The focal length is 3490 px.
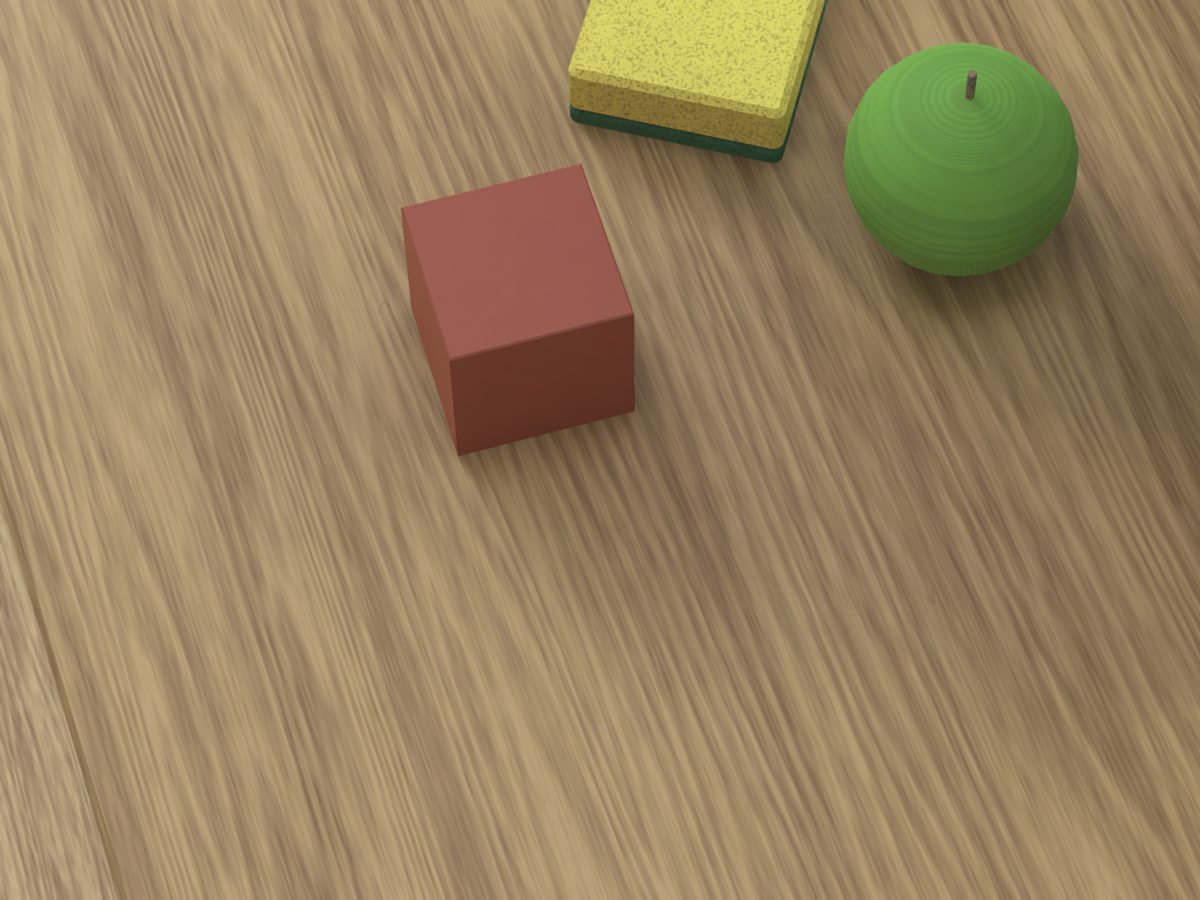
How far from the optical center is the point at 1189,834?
888mm

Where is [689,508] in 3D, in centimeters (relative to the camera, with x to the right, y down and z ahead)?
(2.4, 1.6, 93.8)

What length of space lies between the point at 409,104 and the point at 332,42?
32mm

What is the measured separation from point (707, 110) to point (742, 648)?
160mm

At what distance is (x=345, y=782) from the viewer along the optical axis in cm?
89.8

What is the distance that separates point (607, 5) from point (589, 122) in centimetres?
3.4

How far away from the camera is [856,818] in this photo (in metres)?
0.891

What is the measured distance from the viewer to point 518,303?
0.912 meters

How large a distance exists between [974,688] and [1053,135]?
151 millimetres

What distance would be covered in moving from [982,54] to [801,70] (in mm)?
67

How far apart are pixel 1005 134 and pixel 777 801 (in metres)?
0.188

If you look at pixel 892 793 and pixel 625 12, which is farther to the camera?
pixel 625 12

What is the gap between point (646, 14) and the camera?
39.00 inches

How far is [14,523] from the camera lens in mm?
938

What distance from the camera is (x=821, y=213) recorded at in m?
0.985

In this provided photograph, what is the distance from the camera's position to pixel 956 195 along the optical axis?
92.9 centimetres

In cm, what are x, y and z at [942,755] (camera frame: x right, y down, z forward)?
(8.8, 7.9, 90.0)

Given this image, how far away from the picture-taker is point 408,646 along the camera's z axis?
91.7cm

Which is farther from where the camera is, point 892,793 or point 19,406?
point 19,406

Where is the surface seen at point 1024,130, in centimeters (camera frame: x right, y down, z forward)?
(11.3, -8.5, 93.1)
